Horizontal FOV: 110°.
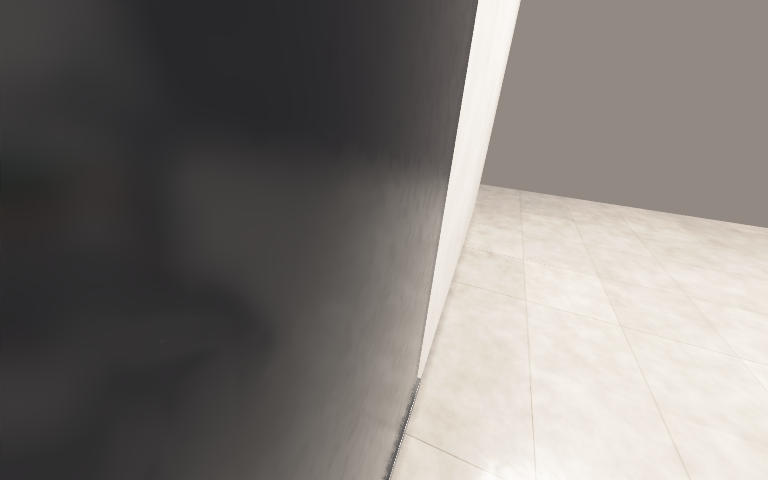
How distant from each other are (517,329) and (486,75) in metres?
1.50

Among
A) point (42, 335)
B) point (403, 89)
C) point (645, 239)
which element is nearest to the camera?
point (42, 335)

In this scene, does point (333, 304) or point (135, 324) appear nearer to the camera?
point (135, 324)

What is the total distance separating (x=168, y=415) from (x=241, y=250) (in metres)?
0.06

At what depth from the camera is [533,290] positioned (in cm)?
213.8

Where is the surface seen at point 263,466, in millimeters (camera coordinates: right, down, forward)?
(-73, 138, 166)

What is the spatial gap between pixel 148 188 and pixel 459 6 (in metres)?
0.44

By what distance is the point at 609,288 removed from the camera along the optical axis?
2195 millimetres

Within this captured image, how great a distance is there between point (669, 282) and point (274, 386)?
3278 millimetres

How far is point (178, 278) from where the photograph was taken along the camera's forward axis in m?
0.09

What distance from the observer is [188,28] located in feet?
0.25

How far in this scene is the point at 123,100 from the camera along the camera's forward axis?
0.07 meters

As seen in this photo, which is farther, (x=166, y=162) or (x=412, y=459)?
(x=412, y=459)

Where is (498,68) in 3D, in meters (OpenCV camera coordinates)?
(0.716, -1.072, 1.701)

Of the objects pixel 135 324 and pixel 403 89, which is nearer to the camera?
pixel 135 324

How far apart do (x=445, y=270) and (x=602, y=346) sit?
1205 millimetres

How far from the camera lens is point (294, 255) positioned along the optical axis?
147 millimetres

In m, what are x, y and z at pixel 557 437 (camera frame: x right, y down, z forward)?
(0.792, 0.902, 1.243)

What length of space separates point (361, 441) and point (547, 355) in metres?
1.64

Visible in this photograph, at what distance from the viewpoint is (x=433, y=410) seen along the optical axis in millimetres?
1325

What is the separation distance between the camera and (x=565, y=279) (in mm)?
2277

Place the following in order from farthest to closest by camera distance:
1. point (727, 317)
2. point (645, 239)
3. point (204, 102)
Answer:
point (645, 239) → point (727, 317) → point (204, 102)

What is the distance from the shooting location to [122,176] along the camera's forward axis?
71 millimetres
